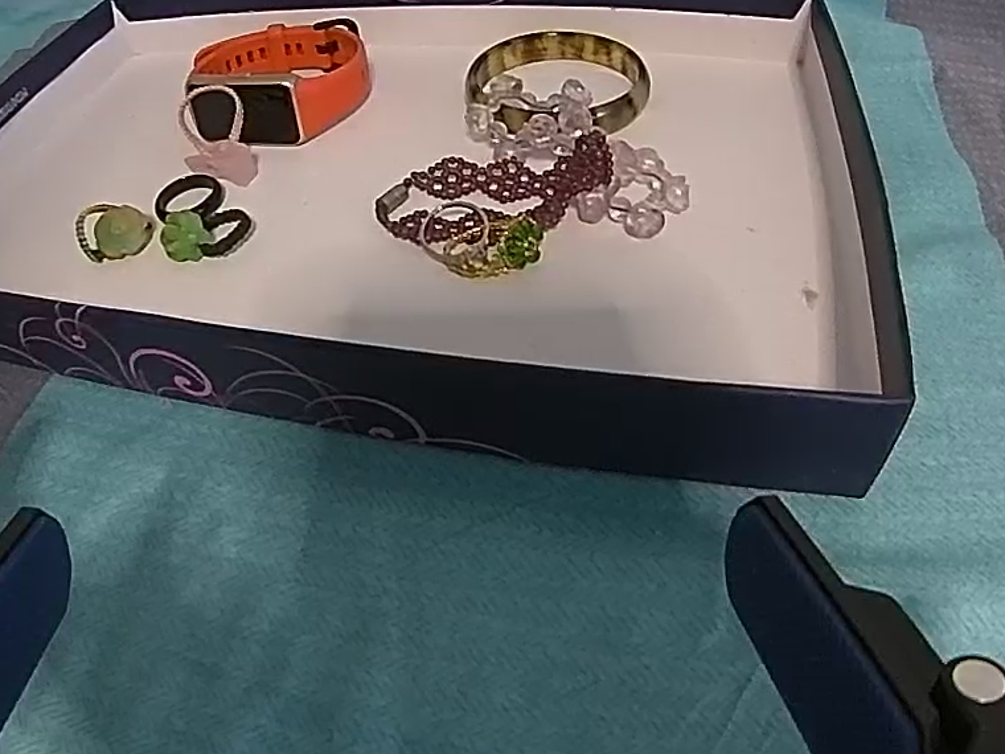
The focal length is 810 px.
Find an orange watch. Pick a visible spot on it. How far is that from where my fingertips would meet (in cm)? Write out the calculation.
Where the fingertips would meet: at (399, 510), depth ~ 12.9 cm
Orange watch: at (290, 80), depth ~ 25.2 cm
Ahead = object depth - fingertip depth = 25.2 - 12.9 = 12.3 cm
Right of the fingertips ~ -3.4 cm
Down from the fingertips ~ -10.3 cm
Straight-line distance = sqrt(ahead**2 + right**2 + down**2) = sqrt(12.3**2 + (-3.4)**2 + (-10.3)**2) = 16.4 cm
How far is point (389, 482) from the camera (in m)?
0.167
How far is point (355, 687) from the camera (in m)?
0.135
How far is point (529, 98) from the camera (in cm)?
24.2
